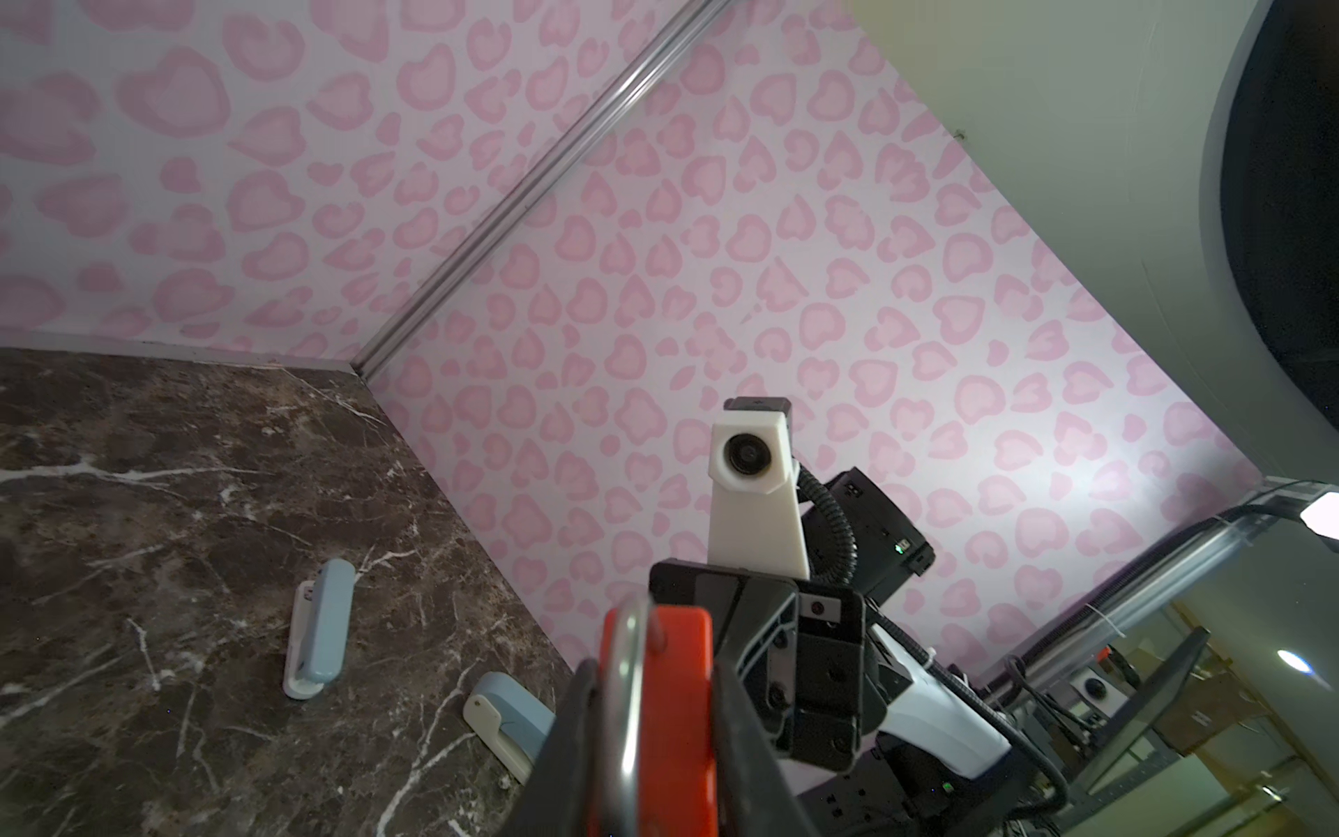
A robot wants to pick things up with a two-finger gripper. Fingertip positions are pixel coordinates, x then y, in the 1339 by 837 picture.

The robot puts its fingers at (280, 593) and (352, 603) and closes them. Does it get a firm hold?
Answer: Yes

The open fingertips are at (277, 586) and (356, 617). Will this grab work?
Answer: Yes

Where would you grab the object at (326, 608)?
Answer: [[273, 604], [355, 626]]

